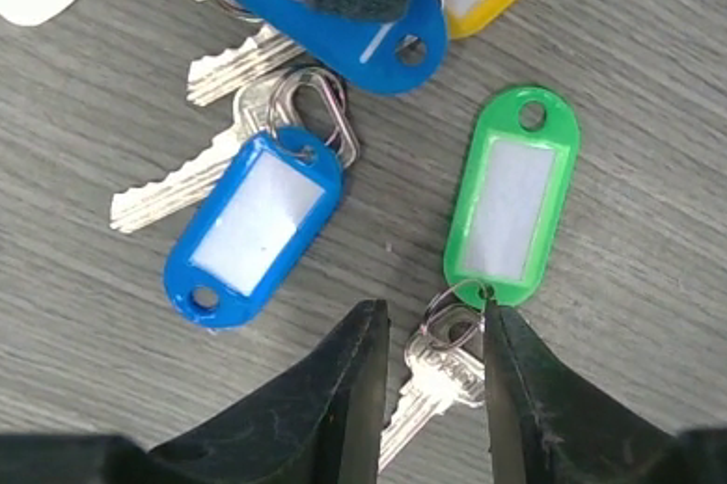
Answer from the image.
> Panning which way, right or left, would be a mistake if you want the green tag at (522,153) centred in the shot?
Left.
> Were the photo reflected across its vertical midline, where would the green tag at (522,153) end up, left or right?
Left.
